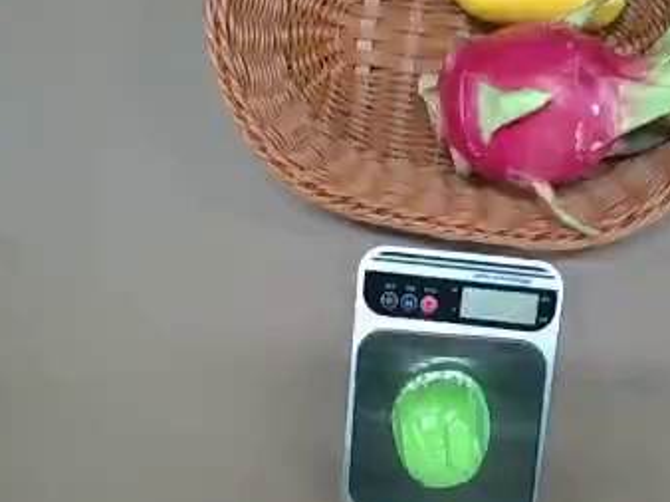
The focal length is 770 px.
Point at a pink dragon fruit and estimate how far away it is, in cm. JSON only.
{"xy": [554, 102], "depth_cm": 42.8}
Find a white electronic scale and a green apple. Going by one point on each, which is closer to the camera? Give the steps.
White electronic scale: at (516, 429), depth ≈ 56.5 cm
Green apple: at (443, 425), depth ≈ 49.3 cm
Compare the depths: 49.3 < 56.5
Closer to the camera: green apple
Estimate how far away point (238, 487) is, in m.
0.606
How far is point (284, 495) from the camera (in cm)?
60.5
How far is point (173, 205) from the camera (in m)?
0.572
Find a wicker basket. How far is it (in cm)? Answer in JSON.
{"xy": [328, 42], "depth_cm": 53.7}
